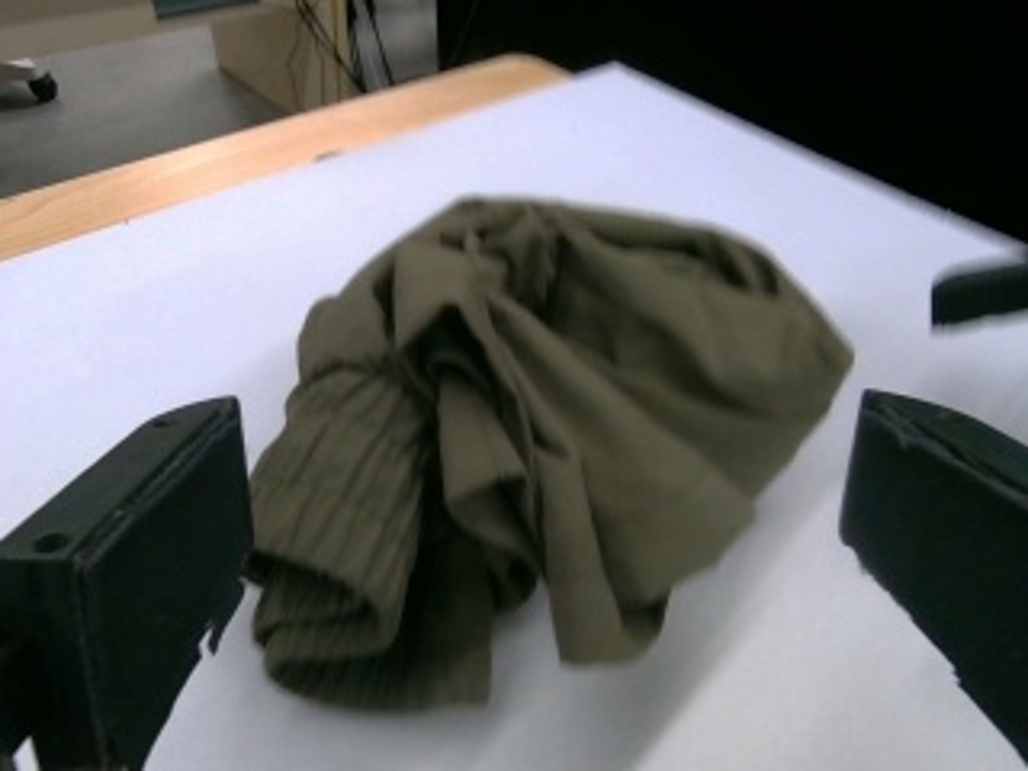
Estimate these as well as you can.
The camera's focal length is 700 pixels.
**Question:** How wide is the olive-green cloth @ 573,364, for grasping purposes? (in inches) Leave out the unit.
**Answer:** 4.6

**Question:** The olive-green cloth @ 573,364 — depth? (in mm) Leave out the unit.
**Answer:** 170

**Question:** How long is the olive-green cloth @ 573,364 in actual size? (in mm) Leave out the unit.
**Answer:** 177

